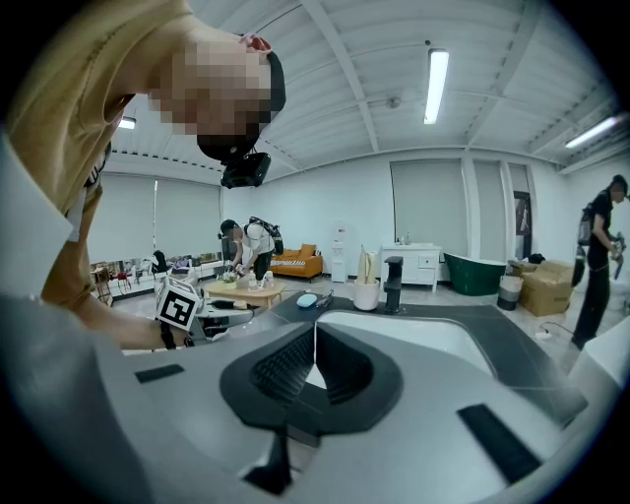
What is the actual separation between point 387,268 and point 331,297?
7.123ft

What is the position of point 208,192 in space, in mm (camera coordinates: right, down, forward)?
(-2832, -1548, 3333)

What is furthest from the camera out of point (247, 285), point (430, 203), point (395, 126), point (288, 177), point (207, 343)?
point (288, 177)

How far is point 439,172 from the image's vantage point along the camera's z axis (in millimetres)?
2147

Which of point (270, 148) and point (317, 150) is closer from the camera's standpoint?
point (270, 148)

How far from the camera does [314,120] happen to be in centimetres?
186.1

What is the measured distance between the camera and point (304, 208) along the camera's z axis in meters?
3.524

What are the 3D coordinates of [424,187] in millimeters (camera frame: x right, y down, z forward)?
(2111, -1200, 2330)

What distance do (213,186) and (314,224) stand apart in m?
2.996

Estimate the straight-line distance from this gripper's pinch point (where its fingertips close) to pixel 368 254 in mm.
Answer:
456

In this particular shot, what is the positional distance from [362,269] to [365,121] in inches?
91.04

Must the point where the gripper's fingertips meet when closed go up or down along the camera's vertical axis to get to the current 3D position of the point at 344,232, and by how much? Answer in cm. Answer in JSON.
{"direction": "up", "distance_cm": 40.1}

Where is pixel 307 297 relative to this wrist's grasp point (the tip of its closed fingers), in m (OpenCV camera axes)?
(-0.018, 0.126, 0.437)

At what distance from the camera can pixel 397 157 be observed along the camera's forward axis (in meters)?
2.440

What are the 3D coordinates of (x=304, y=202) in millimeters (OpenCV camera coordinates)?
(-232, -1168, 3507)

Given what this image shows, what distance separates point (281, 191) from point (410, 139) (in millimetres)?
3225

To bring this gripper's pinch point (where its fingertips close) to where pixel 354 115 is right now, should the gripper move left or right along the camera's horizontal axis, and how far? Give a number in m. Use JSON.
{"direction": "right", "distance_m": 0.614}

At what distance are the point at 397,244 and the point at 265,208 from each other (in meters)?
3.531

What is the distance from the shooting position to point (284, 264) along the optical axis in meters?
3.195

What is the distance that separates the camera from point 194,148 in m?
2.064

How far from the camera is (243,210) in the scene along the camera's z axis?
4.084 m

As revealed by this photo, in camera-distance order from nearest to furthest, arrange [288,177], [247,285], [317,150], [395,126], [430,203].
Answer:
1. [247,285]
2. [395,126]
3. [430,203]
4. [317,150]
5. [288,177]

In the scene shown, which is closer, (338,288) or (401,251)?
(401,251)

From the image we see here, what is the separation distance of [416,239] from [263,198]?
4.043 meters

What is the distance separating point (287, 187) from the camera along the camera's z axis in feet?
12.109

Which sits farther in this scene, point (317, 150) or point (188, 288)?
point (317, 150)

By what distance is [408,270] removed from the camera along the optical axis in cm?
220.8
